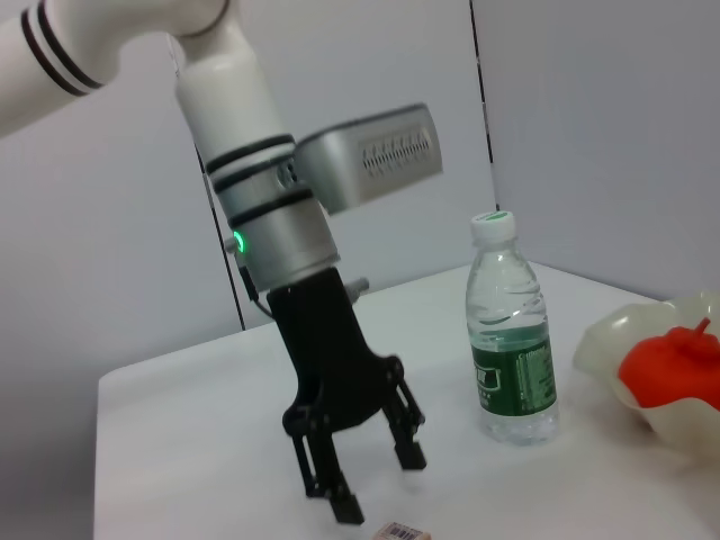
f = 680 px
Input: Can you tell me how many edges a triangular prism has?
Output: Nine edges
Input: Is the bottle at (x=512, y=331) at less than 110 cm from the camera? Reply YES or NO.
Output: YES.
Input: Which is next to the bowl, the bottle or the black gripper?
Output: The bottle is next to the bowl.
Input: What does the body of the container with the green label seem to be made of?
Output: It seems to be made of clear plastic.
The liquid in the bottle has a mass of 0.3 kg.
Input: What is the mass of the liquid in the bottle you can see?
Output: The liquid in the bottle has a mass of 0.3 kg.
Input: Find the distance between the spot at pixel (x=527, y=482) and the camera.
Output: Looks like 48.5 cm.
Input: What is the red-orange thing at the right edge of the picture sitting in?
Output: A pale, wavy-edged bowl
